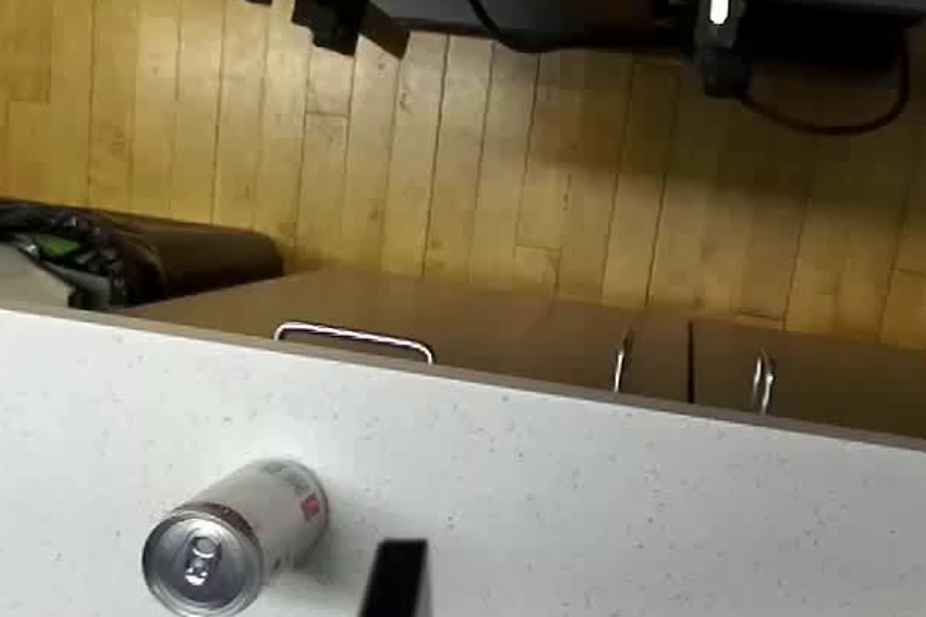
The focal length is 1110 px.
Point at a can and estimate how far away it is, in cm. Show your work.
Location: (232, 537)
Endpoints: (199, 495), (273, 579)
Apparent size = sqrt((273 - 199)^2 + (579 - 495)^2) = 112 px
Real size ≈ 5.3 cm
Distance = focal length * real size / apparent size = 1110 * 5.3 / 112 = 52.5 cm
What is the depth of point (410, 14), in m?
1.264
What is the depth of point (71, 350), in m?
0.593
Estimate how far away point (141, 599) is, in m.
0.624
